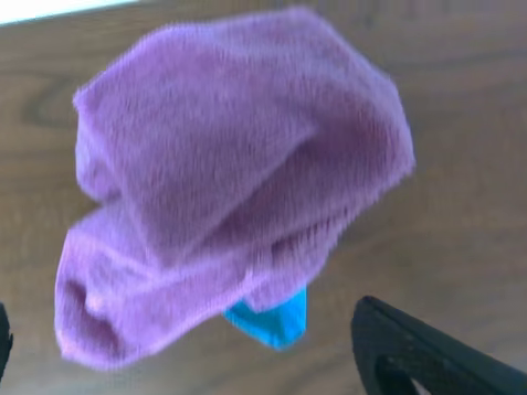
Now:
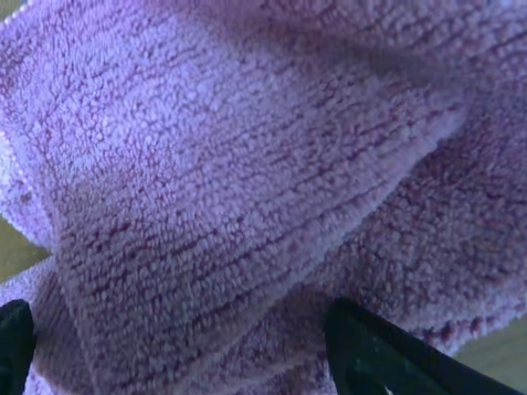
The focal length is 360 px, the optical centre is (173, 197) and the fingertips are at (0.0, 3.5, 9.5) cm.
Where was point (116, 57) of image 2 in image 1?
[150, 98]
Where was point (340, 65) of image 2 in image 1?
[261, 101]
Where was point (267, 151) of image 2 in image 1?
[226, 141]
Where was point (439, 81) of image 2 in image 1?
[301, 108]
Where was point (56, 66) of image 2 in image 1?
[121, 100]
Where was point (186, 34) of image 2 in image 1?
[187, 87]
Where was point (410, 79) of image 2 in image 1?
[290, 108]
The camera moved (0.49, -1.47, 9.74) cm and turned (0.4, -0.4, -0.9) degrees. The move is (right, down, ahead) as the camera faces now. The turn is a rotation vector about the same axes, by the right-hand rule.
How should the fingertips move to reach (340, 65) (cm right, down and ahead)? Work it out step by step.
In image 1: (261, 101)
Lens distortion: small
With the camera's turn undone = (261, 101) rotated by (-0.4, 0.4, 0.9) degrees = (265, 105)
Shift in x = 265 - 340 = -75 px
Pixels from centre = 265 - 173 = 92 px
Depth = (focal length · move right - pixels from centre · move ahead) / shift = (360 · 0.49 - 92 · 9.74) / (-75) = (176.4 - 896.08) / (-75) = -719.68 / (-75) = 9.6 cm
Right of the camera = (x - centre x) · depth / focal length = (340 - 173) · 9.6 / 360 = 4.5 cm
Down from the camera = (y - centre y) · depth / focal length = (65 - 197) · 9.6 / 360 = -3.5 cm
Offset = (right, down, depth) - fingertips = (4.5, -3.5, 9.6) - (0.0, 3.5, 9.5) = (4.5, -7.0, 0.1) cm
Between the fingers? no
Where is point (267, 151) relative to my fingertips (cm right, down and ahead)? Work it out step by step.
In image 1: (226, 141)
Lens distortion: small
With the camera's turn undone = (226, 141) rotated by (-0.4, 0.4, 0.9) degrees = (229, 144)
Shift in x = 229 - 267 = -38 px
Pixels from centre = 229 - 173 = 56 px
Depth = (focal length · move right - pixels from centre · move ahead) / shift = (360 · 0.49 - 56 · 9.74) / (-38) = (176.4 - 545.44) / (-38) = -369.04 / (-38) = 9.7 cm
Right of the camera = (x - centre x) · depth / focal length = (267 - 173) · 9.7 / 360 = 2.5 cm
Down from the camera = (y - centre y) · depth / focal length = (151 - 197) · 9.7 / 360 = -1.2 cm
Offset = (right, down, depth) - fingertips = (2.5, -1.2, 9.7) - (0.0, 3.5, 9.5) = (2.5, -4.7, 0.2) cm
Between the fingers? no
